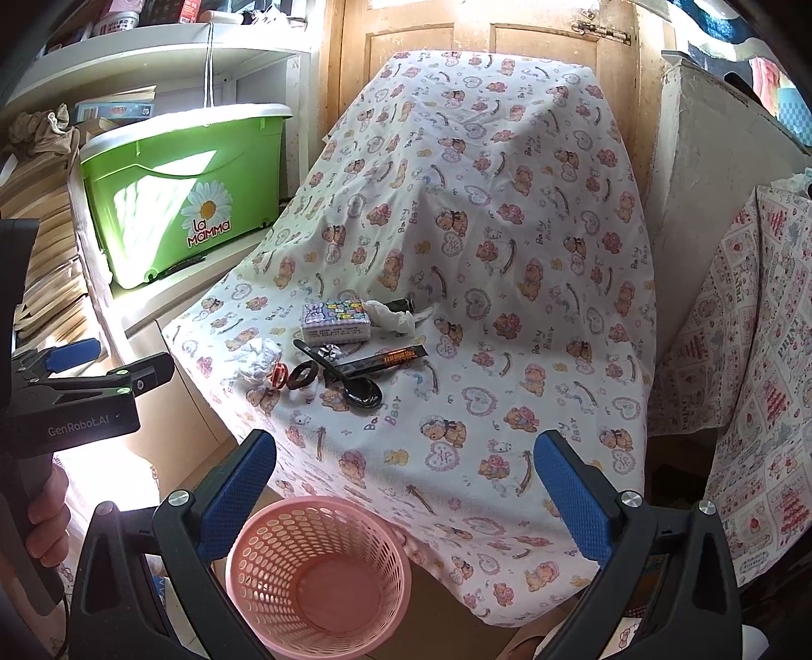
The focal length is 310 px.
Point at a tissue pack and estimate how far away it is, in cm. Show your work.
Pixel: (334, 322)
Opposite edges: (301, 326), (370, 320)
Size in pixels = sqrt((370 - 301)^2 + (326 - 320)^2) = 69 px
Actual size: about 7.3 cm
Depth = focal length * actual size / size in pixels = 310 * 7.3 / 69 = 32.8 cm
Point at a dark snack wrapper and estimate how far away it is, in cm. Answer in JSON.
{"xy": [385, 358], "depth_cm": 29.7}
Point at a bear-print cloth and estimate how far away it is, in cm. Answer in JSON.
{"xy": [482, 253], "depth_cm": 33.5}
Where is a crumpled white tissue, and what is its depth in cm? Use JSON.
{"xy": [260, 359], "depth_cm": 29.1}
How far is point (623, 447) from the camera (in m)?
0.228
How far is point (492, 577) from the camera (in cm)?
26.6
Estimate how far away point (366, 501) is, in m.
0.294
